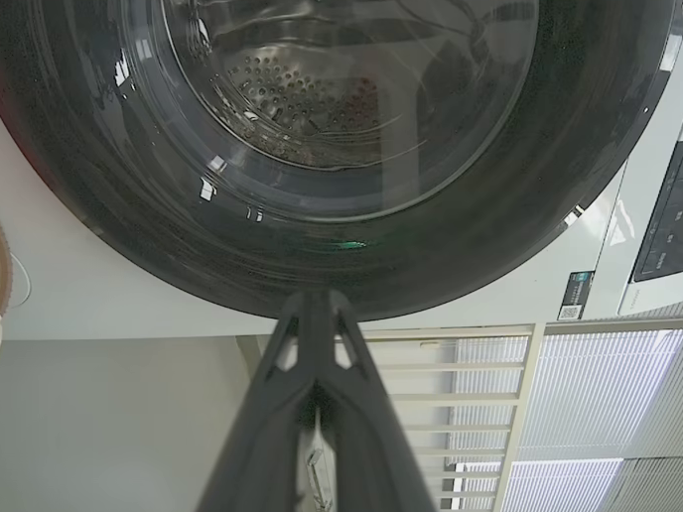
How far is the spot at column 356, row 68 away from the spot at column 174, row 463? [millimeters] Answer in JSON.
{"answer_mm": 1054}

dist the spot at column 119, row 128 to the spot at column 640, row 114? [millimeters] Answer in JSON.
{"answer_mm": 387}

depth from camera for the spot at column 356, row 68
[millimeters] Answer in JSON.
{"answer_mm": 392}

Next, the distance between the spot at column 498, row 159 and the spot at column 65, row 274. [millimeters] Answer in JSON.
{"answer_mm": 429}

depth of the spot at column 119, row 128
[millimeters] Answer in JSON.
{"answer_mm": 363}

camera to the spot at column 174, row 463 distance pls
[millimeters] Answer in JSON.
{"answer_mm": 1130}

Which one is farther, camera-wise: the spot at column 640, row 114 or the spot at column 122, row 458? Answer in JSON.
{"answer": "spot at column 122, row 458"}

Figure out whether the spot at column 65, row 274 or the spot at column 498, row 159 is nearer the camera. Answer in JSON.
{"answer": "spot at column 498, row 159"}

